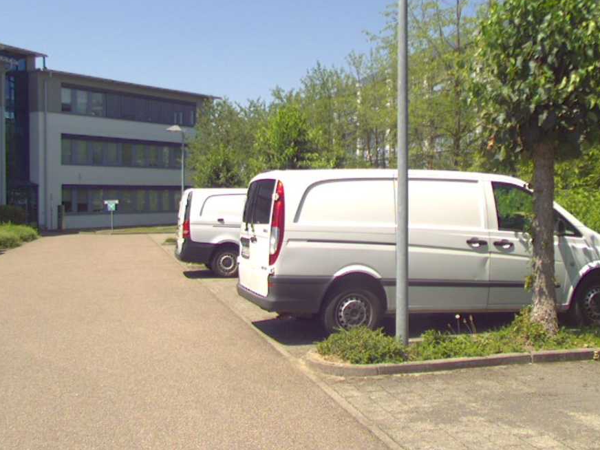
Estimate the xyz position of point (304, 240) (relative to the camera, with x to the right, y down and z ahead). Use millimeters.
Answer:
(48, 154, 7272)

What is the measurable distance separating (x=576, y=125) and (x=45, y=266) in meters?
16.1

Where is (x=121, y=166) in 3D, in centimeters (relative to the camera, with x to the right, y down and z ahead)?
(-1254, -401, 4784)

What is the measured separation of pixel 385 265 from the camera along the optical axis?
7.49 meters

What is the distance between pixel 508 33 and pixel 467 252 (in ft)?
7.77

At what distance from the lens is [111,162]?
47.3 meters

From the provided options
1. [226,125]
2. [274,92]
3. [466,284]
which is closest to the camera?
[466,284]

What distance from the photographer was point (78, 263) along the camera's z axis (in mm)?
20127

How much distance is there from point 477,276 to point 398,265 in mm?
976

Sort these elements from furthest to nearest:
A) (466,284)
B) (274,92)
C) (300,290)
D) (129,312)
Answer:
(274,92) > (129,312) > (466,284) > (300,290)

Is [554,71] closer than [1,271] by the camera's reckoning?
Yes

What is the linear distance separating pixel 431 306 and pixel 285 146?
9814mm

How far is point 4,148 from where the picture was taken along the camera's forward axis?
40.0 meters

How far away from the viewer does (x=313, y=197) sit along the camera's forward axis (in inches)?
290

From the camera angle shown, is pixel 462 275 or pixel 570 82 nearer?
pixel 570 82

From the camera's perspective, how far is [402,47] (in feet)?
20.9

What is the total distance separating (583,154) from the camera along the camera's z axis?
6.72m

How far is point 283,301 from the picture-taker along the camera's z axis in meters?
7.23

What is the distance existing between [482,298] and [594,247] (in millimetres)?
1612

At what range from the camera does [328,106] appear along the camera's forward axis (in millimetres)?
36065

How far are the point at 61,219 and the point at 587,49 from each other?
39574mm

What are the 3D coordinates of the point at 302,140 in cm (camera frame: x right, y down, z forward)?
(6, -208, 1723)

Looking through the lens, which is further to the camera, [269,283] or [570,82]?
[269,283]
